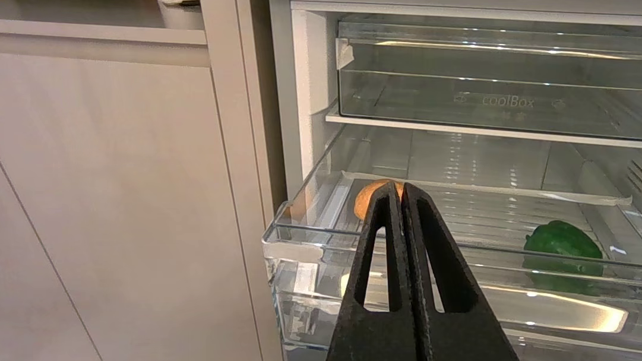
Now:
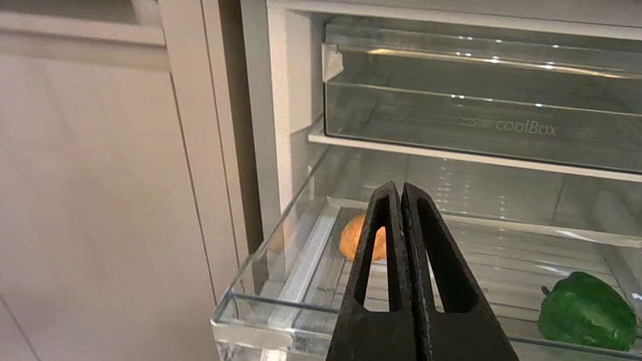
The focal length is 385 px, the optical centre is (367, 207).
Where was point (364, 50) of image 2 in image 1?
[372, 42]
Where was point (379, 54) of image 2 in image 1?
[384, 45]
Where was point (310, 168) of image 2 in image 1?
[326, 145]
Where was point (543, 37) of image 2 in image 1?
[521, 25]
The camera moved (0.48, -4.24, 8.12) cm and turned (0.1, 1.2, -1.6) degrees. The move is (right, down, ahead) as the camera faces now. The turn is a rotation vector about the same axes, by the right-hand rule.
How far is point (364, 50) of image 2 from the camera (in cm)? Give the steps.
In image 1: (372, 42)
Lens distortion: small
Corrected for the turn = (372, 42) rotated by (-0.1, -1.2, 1.6) degrees = (369, 43)
Parallax in y = 43 - 50 = -7 px, too small to triangulate
Depth ≈ 41.9 cm
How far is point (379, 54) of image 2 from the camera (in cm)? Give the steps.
In image 1: (384, 45)
Lens distortion: small
Corrected for the turn = (384, 45) rotated by (-0.1, -1.2, 1.6) degrees = (380, 46)
Parallax in y = 46 - 54 = -8 px, too small to triangulate
Depth ≈ 41.9 cm
